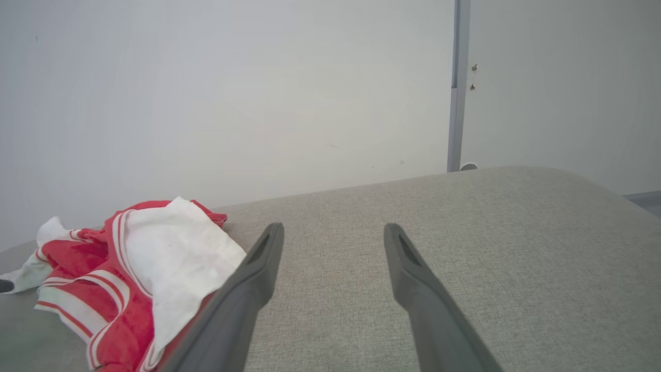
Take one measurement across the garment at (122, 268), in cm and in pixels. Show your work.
Actual size ≈ 15.5 cm
Endpoints: (71, 329), (182, 199)
Apparent size = sqrt((182 - 71)^2 + (329 - 199)^2) = 171 px
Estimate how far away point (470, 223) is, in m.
0.28
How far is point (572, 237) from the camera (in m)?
0.24
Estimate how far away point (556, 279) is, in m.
0.20
